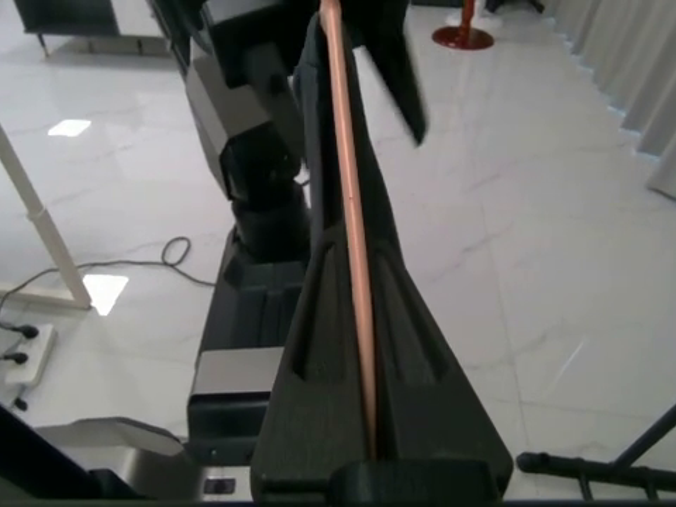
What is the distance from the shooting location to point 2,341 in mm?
1232

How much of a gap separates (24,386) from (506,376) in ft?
4.156

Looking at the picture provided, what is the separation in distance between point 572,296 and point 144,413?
128.4 cm

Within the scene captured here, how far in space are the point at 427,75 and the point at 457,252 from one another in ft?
4.751

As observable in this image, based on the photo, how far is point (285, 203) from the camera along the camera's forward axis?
505mm

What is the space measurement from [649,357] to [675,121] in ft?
3.707

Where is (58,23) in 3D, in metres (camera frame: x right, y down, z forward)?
(-1.554, -1.282, 2.404)

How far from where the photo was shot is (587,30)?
8.702 feet

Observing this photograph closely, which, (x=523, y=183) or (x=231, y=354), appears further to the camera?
(x=523, y=183)

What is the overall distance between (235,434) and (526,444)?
2.988ft

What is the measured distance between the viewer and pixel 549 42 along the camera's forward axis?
2.922m

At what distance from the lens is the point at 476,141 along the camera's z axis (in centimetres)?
209.5

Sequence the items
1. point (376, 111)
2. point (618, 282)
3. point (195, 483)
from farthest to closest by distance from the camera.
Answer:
point (376, 111), point (618, 282), point (195, 483)

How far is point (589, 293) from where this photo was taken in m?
1.454

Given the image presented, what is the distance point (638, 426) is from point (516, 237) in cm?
70.0

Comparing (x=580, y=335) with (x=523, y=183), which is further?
(x=523, y=183)

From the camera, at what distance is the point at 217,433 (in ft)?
1.407

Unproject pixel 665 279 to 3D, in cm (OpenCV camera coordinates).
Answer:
(105.3, 8.4, 150.3)

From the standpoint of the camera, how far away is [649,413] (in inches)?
45.95

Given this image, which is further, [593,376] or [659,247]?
[659,247]

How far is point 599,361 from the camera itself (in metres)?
1.277

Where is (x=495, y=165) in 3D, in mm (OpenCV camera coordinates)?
(662, -373, 1957)

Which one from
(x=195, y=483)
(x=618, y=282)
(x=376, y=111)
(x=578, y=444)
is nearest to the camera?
(x=195, y=483)
